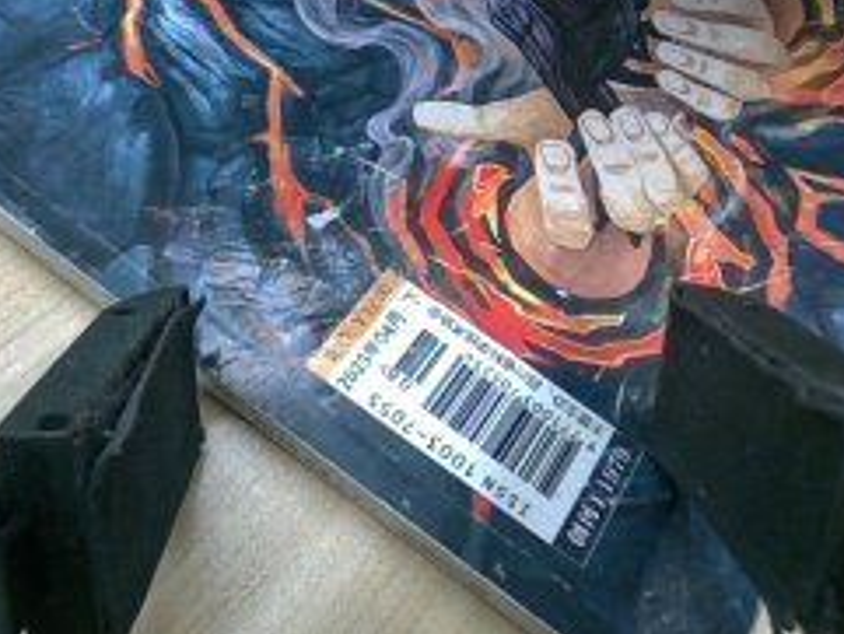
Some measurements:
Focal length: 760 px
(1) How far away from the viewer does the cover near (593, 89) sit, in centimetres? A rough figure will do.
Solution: The depth is 13 centimetres.
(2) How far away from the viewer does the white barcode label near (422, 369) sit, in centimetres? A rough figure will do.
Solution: The depth is 11 centimetres.
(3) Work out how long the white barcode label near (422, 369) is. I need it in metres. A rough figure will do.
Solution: It comes to about 0.04 metres.
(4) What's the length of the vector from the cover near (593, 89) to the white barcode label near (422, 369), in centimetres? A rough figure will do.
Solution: They're about 6 centimetres apart.
